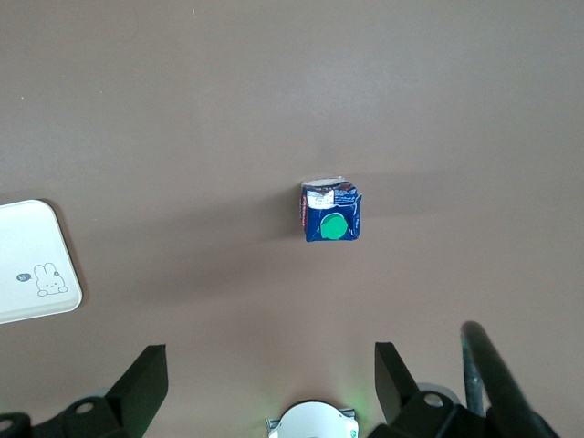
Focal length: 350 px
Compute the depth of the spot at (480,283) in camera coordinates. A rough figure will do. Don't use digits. sixty-six centimetres
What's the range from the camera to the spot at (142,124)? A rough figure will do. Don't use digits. sixty centimetres
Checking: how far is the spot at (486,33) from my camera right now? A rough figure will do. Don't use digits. fifty-seven centimetres
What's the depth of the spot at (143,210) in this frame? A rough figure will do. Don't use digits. sixty-three centimetres
